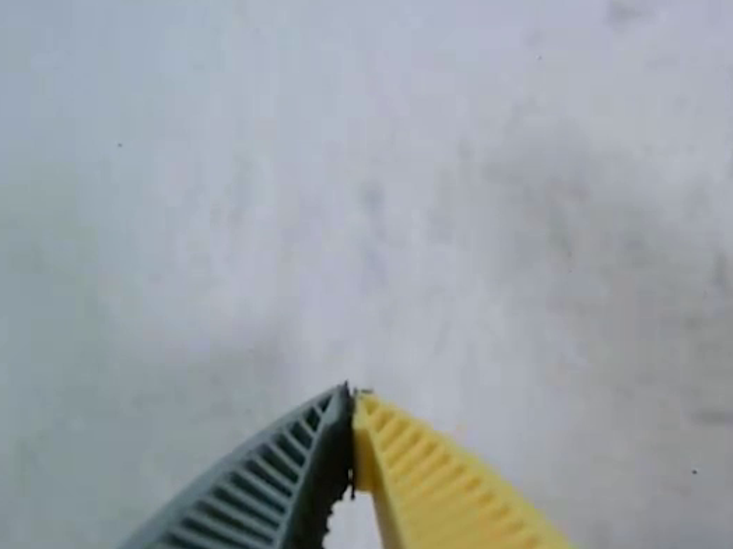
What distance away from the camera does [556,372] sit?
0.17 m

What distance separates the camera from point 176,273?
0.19 meters

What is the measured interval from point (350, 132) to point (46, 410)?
0.393 ft

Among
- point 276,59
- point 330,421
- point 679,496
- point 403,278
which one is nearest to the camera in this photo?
point 330,421

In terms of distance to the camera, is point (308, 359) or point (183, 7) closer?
point (308, 359)

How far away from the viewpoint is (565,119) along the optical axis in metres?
0.20

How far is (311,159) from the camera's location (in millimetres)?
201

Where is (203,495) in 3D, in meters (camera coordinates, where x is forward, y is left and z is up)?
(0.092, 0.024, -0.032)

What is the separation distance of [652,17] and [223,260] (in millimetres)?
161

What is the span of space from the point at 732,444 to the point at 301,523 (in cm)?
12.2

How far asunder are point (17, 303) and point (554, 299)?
155 millimetres

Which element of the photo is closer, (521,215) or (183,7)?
(521,215)

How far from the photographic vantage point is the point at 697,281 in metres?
0.17

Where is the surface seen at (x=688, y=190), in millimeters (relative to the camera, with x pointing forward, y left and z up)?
(185, -96, 25)

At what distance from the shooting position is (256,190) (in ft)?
0.65

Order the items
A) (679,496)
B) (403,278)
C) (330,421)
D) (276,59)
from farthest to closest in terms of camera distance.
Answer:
1. (276,59)
2. (403,278)
3. (679,496)
4. (330,421)

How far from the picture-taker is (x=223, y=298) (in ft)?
0.61

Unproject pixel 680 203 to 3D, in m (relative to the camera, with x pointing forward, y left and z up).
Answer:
(0.184, -0.093, 0.021)

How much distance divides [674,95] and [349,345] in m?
0.13

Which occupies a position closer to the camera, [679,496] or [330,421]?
[330,421]

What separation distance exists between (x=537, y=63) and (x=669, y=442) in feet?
0.41

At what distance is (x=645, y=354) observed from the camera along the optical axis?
169 mm

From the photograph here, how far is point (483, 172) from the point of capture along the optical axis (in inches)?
7.65
